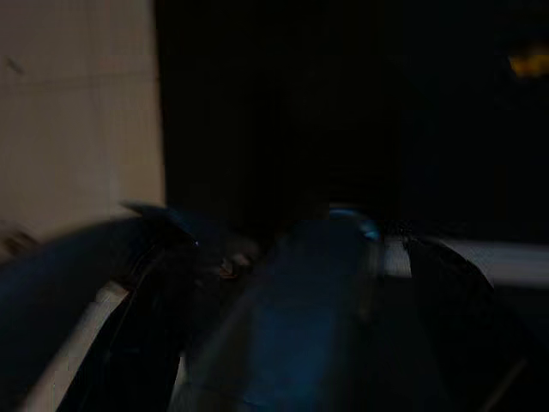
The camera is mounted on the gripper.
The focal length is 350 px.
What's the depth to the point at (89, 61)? approximately 33.4 inches
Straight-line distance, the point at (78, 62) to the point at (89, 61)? approximately 1.4 inches
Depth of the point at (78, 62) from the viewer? approximately 33.9 inches
